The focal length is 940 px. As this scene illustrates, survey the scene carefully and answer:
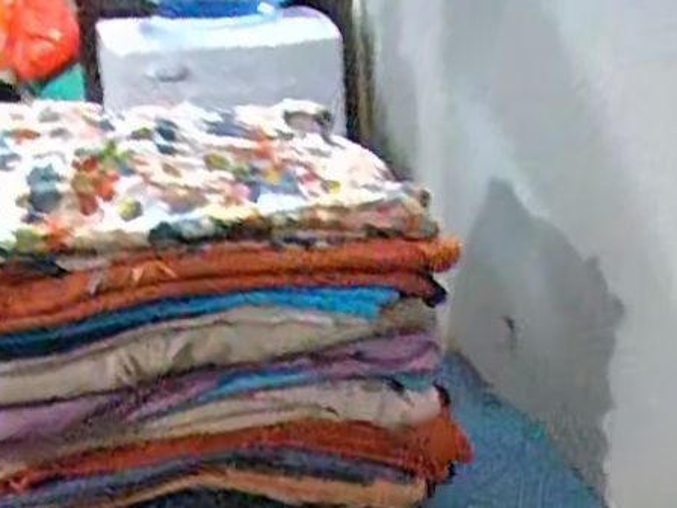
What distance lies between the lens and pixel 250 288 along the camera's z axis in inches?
23.62

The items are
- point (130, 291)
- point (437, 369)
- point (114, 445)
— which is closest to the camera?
point (130, 291)

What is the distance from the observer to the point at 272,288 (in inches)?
24.00

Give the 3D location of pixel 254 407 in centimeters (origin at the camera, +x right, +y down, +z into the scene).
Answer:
(-5.8, 10.7, 65.4)

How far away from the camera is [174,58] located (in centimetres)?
116.8

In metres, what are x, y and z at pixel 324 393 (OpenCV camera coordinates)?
(-0.010, 0.099, 0.667)

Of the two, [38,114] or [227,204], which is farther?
[38,114]

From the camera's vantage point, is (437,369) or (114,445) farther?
(437,369)

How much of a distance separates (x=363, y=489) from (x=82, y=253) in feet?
0.932

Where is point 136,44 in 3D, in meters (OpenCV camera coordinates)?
(-0.257, -0.266, 1.198)

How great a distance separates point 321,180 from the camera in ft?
2.181

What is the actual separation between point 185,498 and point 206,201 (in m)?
0.209

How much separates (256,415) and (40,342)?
163mm

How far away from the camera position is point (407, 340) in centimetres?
68.5

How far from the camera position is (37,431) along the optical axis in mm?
599

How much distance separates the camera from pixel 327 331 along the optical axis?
64.9cm

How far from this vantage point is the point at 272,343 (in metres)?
0.633

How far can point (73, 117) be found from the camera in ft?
2.227

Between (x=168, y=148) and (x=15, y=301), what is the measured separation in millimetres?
151

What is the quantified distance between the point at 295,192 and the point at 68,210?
0.162m

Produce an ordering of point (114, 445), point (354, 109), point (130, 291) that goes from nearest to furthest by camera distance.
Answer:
point (130, 291), point (114, 445), point (354, 109)

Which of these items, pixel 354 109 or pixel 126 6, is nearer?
pixel 126 6

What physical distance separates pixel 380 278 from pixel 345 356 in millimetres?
61
